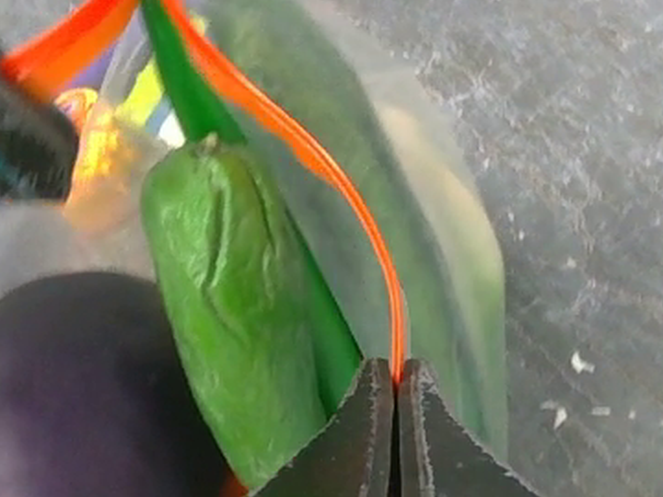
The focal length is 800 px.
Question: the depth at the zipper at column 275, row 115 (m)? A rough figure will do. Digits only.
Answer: 0.16

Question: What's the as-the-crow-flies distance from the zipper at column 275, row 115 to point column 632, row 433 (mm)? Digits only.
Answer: 239

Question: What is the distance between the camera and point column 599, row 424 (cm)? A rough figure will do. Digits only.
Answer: 33

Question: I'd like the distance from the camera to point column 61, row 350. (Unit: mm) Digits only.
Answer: 195

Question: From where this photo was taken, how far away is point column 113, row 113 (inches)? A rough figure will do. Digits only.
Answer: 16

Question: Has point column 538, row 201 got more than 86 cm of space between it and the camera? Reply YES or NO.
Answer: NO

